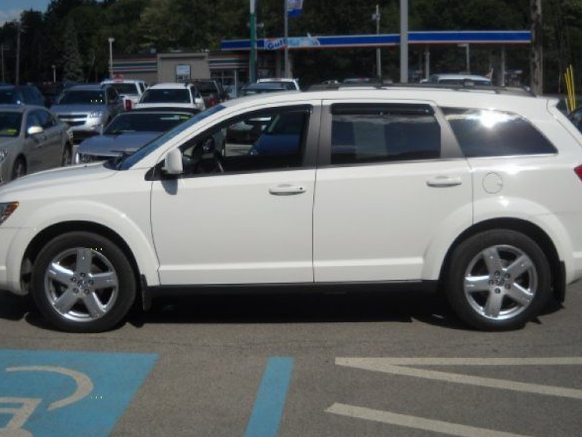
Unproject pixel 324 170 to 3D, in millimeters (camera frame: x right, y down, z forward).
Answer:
(260, -371, 6807)

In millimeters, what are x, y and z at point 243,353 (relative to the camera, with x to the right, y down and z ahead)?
(-347, 987, 6476)

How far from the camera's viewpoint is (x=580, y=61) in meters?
72.2

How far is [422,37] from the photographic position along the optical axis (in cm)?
5858

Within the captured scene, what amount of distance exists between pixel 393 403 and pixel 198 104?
21678 millimetres

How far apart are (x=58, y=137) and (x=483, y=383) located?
13.6 metres

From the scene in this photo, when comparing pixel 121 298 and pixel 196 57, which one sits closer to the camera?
pixel 121 298

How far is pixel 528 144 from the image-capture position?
7006mm

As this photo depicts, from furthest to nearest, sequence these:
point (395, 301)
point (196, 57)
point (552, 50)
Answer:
1. point (552, 50)
2. point (196, 57)
3. point (395, 301)

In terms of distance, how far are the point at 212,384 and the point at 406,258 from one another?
1.92m

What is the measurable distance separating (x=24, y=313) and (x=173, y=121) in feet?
29.5

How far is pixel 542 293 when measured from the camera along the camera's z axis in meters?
6.90

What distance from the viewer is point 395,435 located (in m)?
4.93

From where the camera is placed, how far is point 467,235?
6903 mm

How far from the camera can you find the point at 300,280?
6.82m

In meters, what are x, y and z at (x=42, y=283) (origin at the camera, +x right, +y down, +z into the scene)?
(-1.93, 0.50, 6.87)

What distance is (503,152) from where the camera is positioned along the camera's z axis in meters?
6.96

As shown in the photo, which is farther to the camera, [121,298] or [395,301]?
[395,301]

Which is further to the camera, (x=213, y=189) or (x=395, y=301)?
(x=395, y=301)

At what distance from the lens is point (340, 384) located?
5.78 m

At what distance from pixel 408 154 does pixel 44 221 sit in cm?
288

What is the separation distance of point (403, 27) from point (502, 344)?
1837 centimetres

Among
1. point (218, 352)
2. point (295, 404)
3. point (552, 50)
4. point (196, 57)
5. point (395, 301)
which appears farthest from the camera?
point (552, 50)
